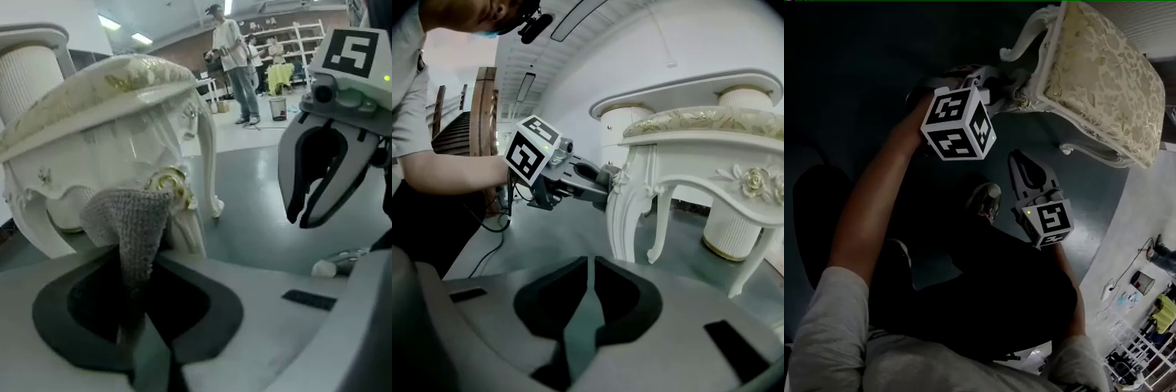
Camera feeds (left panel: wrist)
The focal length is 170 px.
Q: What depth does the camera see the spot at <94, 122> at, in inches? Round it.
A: 3 in
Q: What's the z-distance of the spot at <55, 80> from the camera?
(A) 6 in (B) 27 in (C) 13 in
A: C
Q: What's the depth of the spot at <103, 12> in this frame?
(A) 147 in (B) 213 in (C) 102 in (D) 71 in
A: D
